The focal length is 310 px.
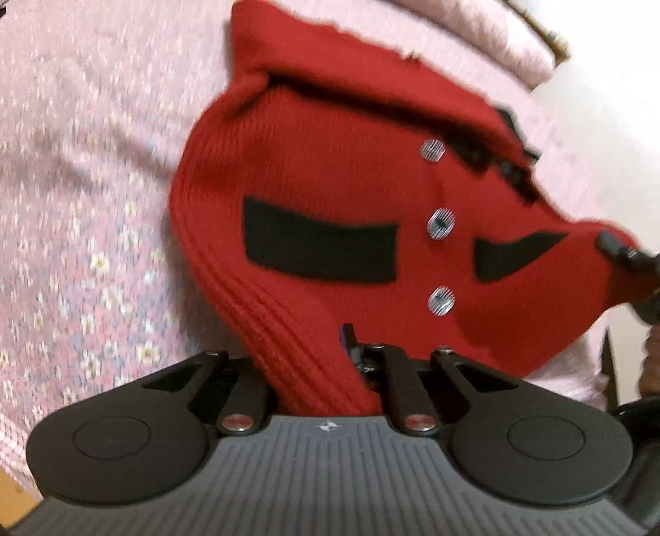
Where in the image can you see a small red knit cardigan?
[330,177]

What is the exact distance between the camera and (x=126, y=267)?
0.440ft

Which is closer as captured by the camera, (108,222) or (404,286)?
(108,222)

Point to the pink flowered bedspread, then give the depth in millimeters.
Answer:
(83, 206), 134 millimeters

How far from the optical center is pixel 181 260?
0.498ft

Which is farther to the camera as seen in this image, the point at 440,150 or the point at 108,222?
the point at 440,150

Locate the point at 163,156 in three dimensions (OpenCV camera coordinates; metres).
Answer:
(-0.105, -0.065, 0.169)

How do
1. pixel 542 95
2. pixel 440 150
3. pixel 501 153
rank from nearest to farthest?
pixel 440 150 < pixel 501 153 < pixel 542 95

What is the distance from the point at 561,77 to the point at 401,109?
7.257 ft

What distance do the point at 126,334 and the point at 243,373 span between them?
0.08 metres

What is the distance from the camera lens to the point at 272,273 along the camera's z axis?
0.554ft

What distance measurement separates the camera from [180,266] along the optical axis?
0.15 m

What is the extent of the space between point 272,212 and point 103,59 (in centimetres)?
22.1

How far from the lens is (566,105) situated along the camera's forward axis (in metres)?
1.40

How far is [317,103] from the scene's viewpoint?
228mm

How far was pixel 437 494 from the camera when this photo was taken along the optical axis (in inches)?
1.53

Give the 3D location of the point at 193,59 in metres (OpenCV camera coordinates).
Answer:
(-0.120, -0.177, 0.212)

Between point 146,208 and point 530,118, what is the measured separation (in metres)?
0.78

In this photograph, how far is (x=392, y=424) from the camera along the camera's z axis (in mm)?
60
